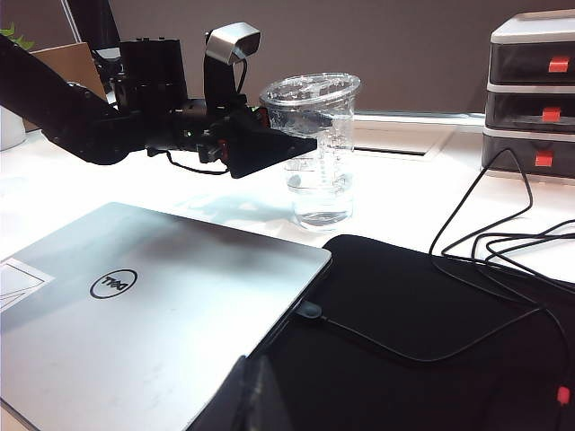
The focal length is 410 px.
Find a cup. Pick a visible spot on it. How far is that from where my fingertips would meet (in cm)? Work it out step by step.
Where the fingertips would meet: at (254, 373), depth ≈ 9.6 cm
Cup: at (319, 153), depth ≈ 38.7 cm
Forward = object depth - fingertip depth = 38.7 - 9.6 = 29.1 cm
Right of the fingertips ≈ 3.4 cm
Down from the fingertips ≈ -9.5 cm
Distance = sqrt(forward^2 + right^2 + down^2) = sqrt(29.1^2 + 3.4^2 + (-9.5)^2) = 30.8 cm
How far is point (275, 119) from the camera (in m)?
0.377
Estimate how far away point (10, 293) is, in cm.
37.5
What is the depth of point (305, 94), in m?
0.372
